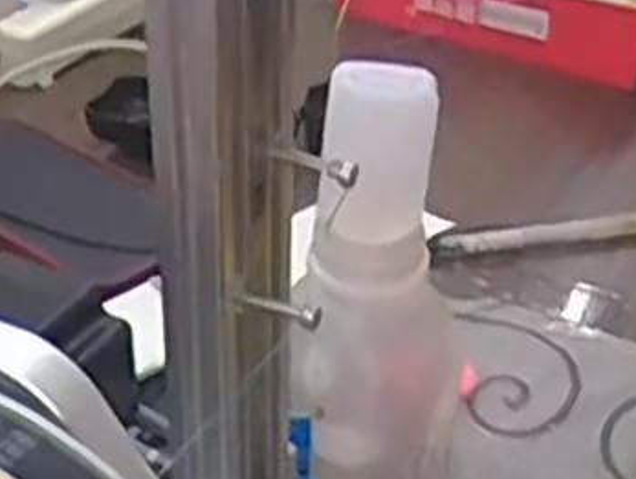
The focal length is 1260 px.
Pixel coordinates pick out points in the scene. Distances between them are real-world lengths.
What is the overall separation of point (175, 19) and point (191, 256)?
6.8 cm

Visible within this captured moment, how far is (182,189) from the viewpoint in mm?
328

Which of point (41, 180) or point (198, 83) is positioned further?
point (41, 180)

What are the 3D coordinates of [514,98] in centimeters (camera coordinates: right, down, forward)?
(11.7, -8.4, 75.2)

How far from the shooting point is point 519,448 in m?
0.502

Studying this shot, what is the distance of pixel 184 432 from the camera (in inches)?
14.67

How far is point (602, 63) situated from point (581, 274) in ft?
0.633

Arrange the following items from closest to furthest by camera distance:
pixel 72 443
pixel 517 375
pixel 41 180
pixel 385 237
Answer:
pixel 72 443 < pixel 385 237 < pixel 517 375 < pixel 41 180

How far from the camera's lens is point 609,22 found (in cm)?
71.2

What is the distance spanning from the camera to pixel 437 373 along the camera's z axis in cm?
42.2

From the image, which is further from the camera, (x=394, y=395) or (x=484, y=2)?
(x=484, y=2)

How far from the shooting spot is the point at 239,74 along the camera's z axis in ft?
1.020

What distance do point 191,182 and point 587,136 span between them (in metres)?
0.460

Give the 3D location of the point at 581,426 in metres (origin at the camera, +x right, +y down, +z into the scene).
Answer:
(0.109, 0.077, 0.516)

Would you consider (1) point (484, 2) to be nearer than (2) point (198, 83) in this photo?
No

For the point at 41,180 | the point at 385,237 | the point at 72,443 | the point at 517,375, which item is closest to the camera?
the point at 72,443

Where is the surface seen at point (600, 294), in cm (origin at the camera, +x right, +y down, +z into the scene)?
(13.2, 2.6, 58.3)

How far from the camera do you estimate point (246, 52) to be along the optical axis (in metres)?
0.311

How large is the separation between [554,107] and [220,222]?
448 millimetres

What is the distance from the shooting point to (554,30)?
74.9cm

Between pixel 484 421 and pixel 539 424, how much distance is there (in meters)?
0.023

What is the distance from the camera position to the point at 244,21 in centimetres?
30.6

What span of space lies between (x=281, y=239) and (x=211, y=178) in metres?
0.039
